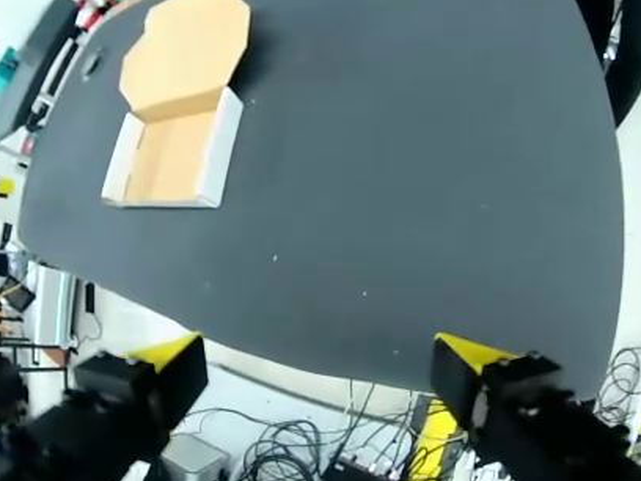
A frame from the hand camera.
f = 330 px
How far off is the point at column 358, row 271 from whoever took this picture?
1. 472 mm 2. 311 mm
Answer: 2
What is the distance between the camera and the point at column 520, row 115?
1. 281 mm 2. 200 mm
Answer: 1
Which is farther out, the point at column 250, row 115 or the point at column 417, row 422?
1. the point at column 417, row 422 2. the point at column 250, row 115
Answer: 1
